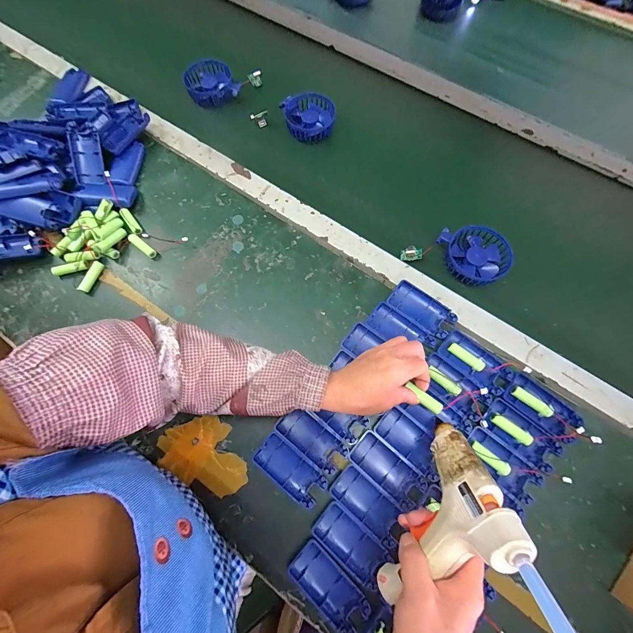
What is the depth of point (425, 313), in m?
0.435
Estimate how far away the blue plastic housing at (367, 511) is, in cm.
37.4
